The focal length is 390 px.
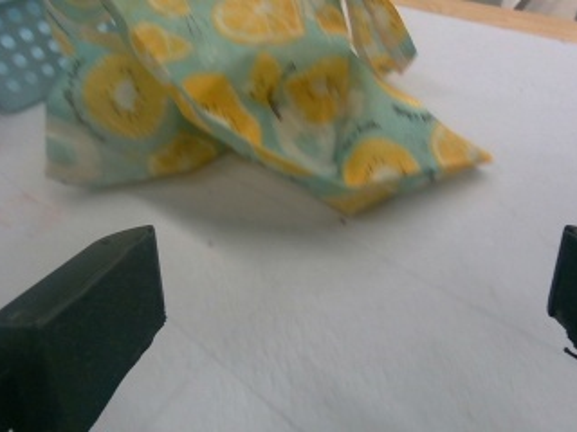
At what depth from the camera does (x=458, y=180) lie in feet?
0.78

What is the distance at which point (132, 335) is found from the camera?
78 millimetres

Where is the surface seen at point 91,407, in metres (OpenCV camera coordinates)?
(-0.032, 0.032, 0.067)

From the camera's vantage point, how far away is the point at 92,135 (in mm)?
240

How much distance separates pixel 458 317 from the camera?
0.18 m

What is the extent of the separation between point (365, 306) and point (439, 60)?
0.812 ft

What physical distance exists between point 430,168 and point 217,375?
151mm

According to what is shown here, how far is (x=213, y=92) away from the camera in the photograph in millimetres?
191

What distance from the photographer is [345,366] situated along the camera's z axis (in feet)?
0.56

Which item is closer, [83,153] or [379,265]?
[379,265]

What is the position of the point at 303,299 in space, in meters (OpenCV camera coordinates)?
(0.008, 0.042, 0.196)

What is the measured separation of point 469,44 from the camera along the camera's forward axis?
0.34m

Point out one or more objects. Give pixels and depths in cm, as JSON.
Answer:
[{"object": "lemon-print fabric", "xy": [235, 99], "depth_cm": 19.7}]

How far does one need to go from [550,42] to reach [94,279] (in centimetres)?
41.7

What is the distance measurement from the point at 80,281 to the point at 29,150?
0.992ft

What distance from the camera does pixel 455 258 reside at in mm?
199

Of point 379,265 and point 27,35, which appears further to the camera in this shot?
point 27,35

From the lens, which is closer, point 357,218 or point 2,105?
point 357,218
